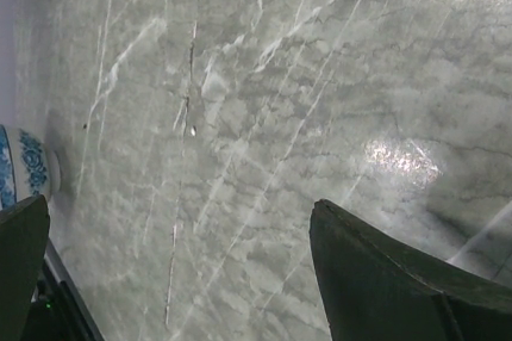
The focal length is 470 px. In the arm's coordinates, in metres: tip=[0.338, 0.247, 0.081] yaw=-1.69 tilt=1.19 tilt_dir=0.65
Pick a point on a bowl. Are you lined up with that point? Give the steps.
Bowl: pixel (25, 163)
Going straight down, the gripper lands at: (332, 185)
Offset right in the image ≈ -0.368 m
Offset up in the image ≈ -0.043 m (as if seen from straight overhead; perspective puts the point's pixel above the landing spot)
Image right, in the arm's axes = (cos(yaw), sin(yaw)) = (cos(-1.69), sin(-1.69)) = (-0.119, -0.993)
Image up, in the arm's axes = (-sin(yaw), cos(yaw)) = (0.993, -0.119)
Move = offset right · image right + offset up · image up = -0.368 · (-0.119, -0.993) + (-0.043) · (0.993, -0.119) = (0.001, 0.371) m
New position = tip + move = (0.338, 0.247) + (0.001, 0.371) = (0.339, 0.618) m
Distance to move = √(0.001² + 0.371²) = 0.371 m
Lined up (within 0.02 m)? 0.371 ≥ 0.02, so no
